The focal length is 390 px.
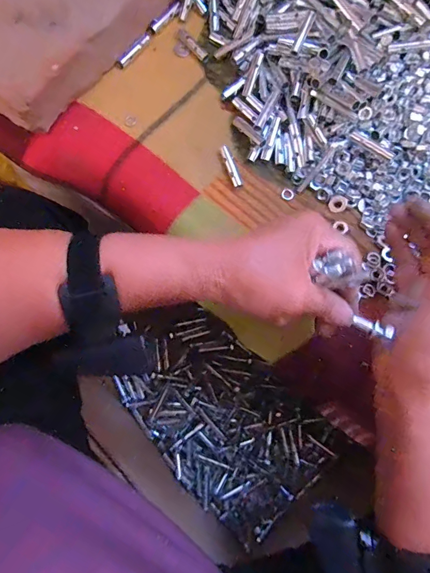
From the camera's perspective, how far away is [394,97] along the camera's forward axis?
0.36m

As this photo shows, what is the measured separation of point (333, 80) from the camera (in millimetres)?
353

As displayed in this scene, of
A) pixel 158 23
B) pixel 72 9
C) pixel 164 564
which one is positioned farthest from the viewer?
pixel 158 23

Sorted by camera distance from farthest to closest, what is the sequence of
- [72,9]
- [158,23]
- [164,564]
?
1. [158,23]
2. [72,9]
3. [164,564]

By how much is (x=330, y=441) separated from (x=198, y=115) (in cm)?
49.5

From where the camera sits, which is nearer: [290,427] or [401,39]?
[401,39]

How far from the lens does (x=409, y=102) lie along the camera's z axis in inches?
14.11

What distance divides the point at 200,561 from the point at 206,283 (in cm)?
19.5

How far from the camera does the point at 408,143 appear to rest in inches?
14.12

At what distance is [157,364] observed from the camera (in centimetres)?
59.5

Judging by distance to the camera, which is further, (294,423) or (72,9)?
(294,423)

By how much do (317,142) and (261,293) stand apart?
0.659 feet

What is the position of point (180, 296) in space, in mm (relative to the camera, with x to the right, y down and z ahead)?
(-24, 6, 262)

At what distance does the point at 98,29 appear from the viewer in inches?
13.38

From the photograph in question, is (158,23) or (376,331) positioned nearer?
(376,331)

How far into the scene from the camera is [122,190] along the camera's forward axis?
37.8 cm

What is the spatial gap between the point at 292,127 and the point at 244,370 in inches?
14.37

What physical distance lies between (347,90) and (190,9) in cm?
19.7

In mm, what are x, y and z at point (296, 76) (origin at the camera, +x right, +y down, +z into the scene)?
(84, -218, 388)

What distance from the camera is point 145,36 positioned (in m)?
0.39

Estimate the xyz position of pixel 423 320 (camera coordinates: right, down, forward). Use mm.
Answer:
(131, 21, 253)

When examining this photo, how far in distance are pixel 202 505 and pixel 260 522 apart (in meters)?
0.09

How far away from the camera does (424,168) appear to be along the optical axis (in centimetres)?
35.5
